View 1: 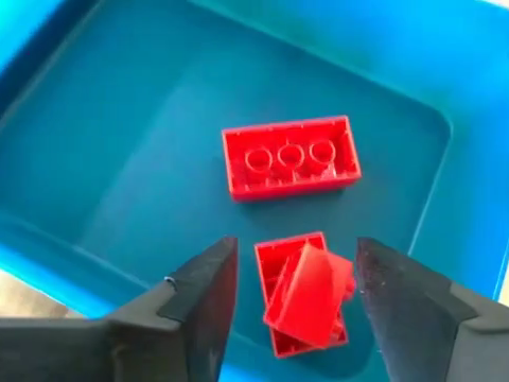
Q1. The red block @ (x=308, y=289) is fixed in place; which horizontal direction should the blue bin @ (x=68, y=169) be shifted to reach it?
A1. Right.

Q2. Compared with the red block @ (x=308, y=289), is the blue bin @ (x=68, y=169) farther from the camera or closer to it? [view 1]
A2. Farther.

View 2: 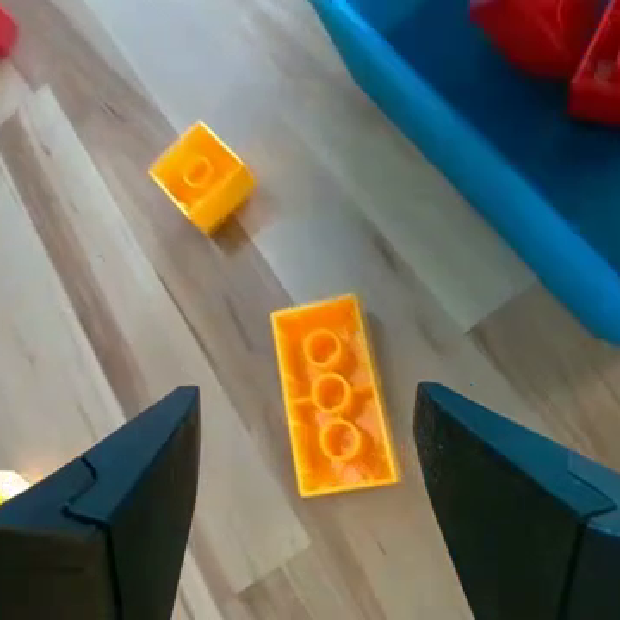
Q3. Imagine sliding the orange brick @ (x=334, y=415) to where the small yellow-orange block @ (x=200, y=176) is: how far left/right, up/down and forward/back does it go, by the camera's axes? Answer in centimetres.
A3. 5.1 cm to the left, 9.4 cm up and 5.0 cm forward.

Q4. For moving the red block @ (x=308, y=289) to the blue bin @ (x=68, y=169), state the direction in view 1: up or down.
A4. Up.

